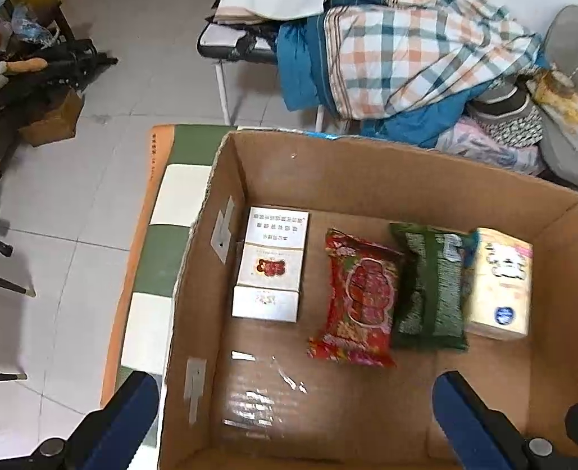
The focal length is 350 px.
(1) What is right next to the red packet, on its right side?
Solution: A dark green packet
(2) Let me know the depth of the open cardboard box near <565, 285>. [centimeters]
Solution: 25.3 centimeters
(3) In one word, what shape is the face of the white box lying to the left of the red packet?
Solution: Rectangular
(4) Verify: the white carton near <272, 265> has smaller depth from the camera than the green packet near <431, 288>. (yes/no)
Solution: no
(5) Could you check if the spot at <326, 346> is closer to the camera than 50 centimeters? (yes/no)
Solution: yes
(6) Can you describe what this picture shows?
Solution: An open brown cardboard box holds a few small packages, with a checkered surface beneath it, a pile of fabric behind it and dark gripper parts at the bottom edges.
